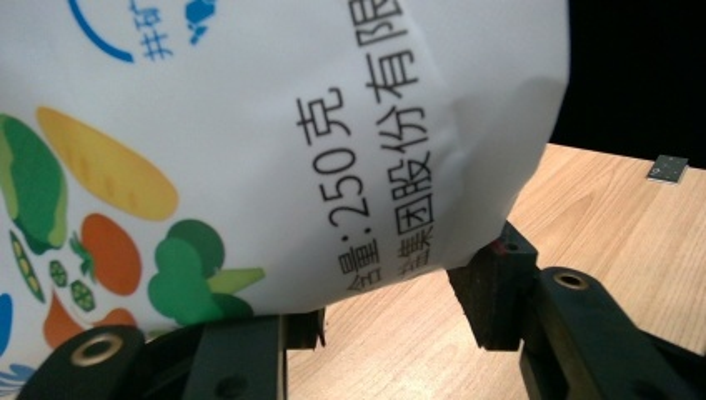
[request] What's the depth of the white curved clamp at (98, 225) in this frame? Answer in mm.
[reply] I don't see the white curved clamp anywhere in the frame.
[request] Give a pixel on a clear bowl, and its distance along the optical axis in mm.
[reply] The camera can't see the clear bowl from here.
[request] Quick one: depth of the spot at pixel (663, 255)? Answer in mm.
[reply] Roughly 235mm.
[request] Point to the desk, then give the depth in mm.
[reply] (616, 217), 274mm
